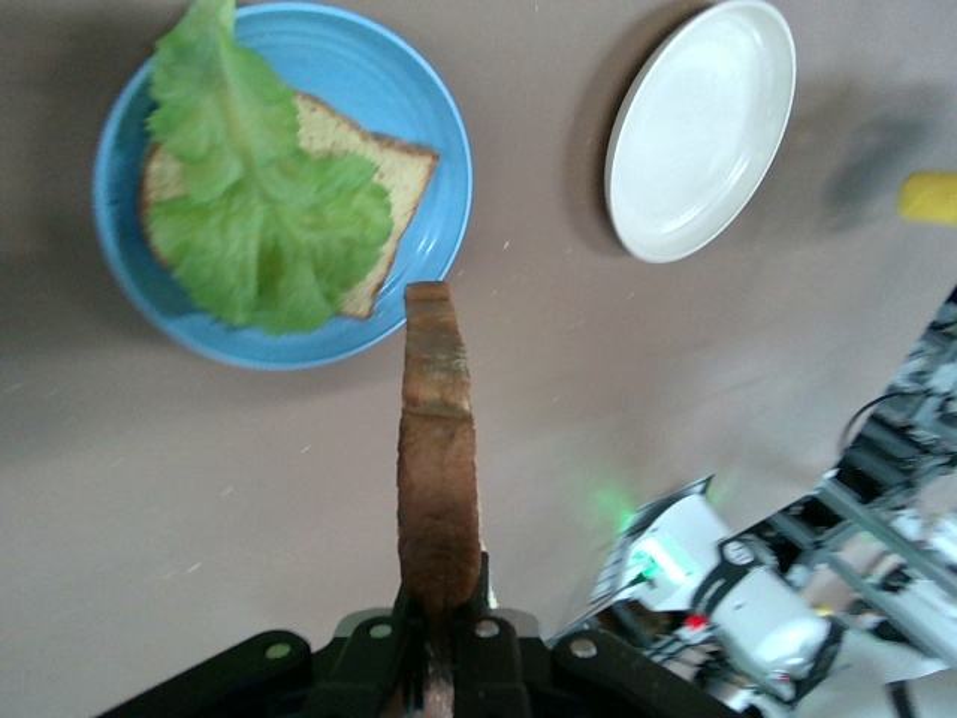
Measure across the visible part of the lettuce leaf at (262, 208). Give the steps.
Actual span: about 13.6 cm
Opposite edges: (151, 78), (342, 301)
Span in the image = sqrt((342 - 151)^2 + (301 - 78)^2) = 294 px
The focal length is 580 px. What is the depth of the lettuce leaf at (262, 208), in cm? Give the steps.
Distance from the camera = focal length * actual span / span in the image = 580 * 13.6 / 294 = 26.8 cm
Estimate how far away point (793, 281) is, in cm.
70.4
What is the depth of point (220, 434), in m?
0.400
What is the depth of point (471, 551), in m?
0.126
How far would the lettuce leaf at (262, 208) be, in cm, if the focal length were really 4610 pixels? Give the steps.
Distance from the camera = focal length * actual span / span in the image = 4610 * 13.6 / 294 = 213.3 cm
